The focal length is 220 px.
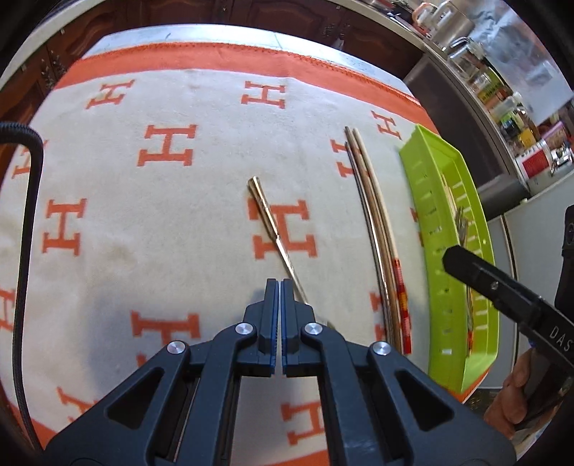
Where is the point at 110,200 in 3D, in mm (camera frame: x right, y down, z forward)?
(-125, -19, 125)

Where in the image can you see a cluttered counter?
[502, 90]

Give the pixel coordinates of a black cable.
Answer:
[29, 201]

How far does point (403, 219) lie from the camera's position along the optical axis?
0.203 meters

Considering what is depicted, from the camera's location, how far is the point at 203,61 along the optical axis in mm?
203

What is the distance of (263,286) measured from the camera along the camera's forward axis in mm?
141

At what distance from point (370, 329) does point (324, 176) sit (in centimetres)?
13.5

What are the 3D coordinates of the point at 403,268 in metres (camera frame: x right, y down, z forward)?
(0.115, 0.040, 0.182)

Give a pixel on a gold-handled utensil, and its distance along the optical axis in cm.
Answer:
(274, 229), 15.5 cm

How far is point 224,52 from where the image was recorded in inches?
8.65

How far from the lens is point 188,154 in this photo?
0.511ft

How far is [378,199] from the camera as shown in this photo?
0.648 feet

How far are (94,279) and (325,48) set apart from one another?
48.7 centimetres

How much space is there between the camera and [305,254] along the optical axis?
157 millimetres

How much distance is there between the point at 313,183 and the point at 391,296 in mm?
117

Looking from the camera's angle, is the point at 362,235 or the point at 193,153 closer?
the point at 193,153

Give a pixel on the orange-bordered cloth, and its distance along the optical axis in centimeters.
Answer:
[161,222], 13.3 centimeters

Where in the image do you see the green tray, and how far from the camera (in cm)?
[431, 215], 19.3 cm

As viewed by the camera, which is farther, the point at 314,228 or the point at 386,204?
the point at 386,204

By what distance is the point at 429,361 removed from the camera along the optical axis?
155 millimetres

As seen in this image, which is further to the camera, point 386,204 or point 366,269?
point 386,204

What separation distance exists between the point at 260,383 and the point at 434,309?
17.7 cm
